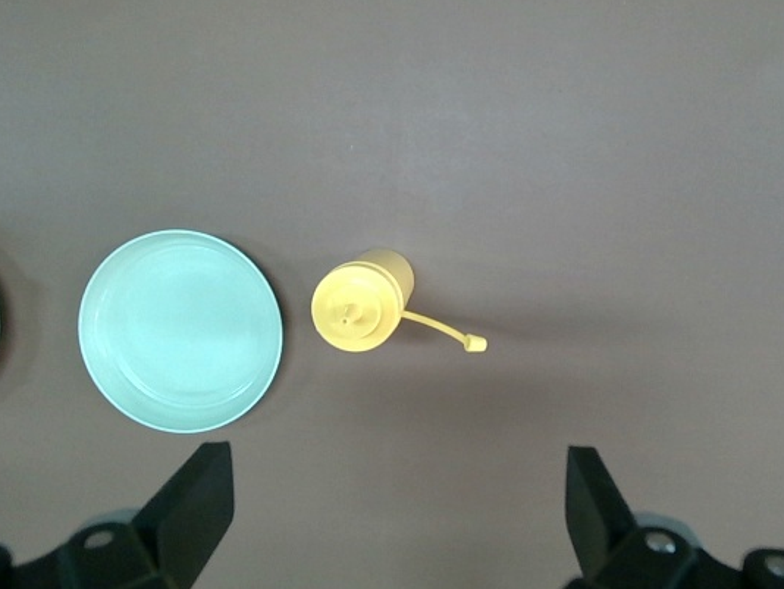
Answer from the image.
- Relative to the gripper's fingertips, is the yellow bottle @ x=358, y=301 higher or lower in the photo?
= higher
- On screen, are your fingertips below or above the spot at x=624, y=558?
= above
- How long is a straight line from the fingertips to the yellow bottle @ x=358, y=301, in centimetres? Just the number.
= 23.4
